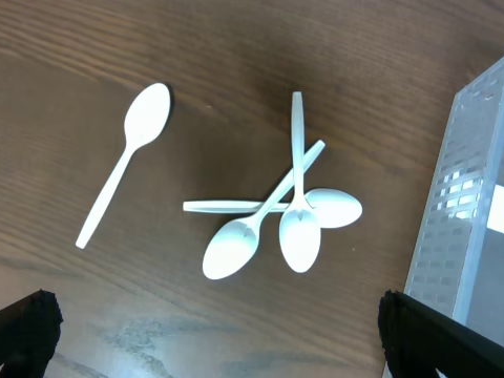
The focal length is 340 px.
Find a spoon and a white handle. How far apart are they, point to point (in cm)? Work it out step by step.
Spoon: at (146, 117), depth ≈ 32.3 cm
White handle: at (100, 206), depth ≈ 31.6 cm
Offset across the image ≈ 9.4 cm
Depth offset = 32.3 − 31.6 = 0.7 cm
Straight-line distance = √(offset across the image² + depth offset²) = √(9.4² + 0.7²) = 9.4 cm
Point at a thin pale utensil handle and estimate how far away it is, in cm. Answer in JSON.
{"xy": [314, 151], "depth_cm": 33.0}
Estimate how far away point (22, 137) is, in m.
0.33
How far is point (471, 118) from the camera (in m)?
0.30
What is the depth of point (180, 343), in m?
0.30
